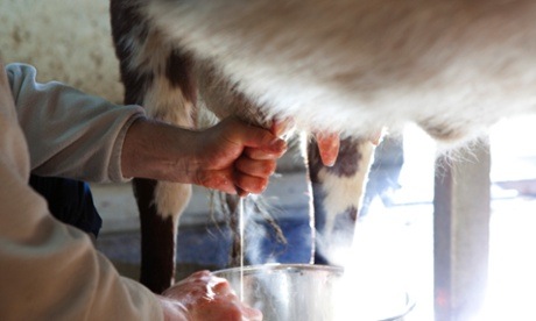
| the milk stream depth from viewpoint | 5 ft |
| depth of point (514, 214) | 7 ft |
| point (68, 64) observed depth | 7 ft |
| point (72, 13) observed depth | 7 ft |
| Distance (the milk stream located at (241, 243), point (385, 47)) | 3 ft |
